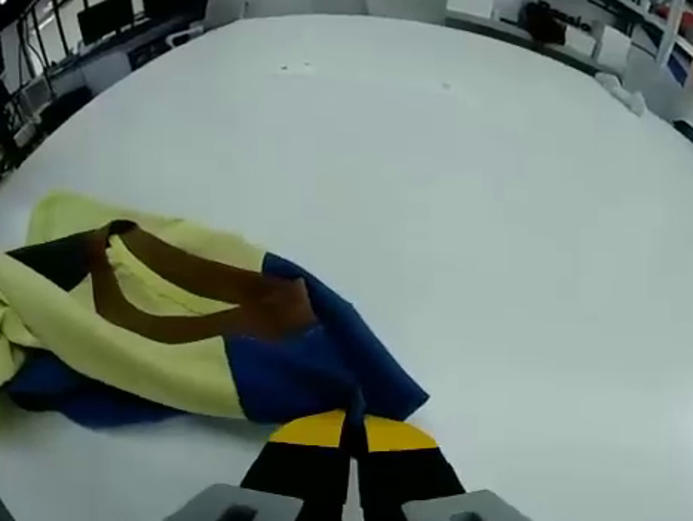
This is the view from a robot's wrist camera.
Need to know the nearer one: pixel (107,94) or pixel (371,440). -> pixel (371,440)
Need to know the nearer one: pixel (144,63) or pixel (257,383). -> pixel (257,383)
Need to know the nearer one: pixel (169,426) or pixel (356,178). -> pixel (169,426)
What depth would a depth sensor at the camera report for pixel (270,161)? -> 24.5 centimetres
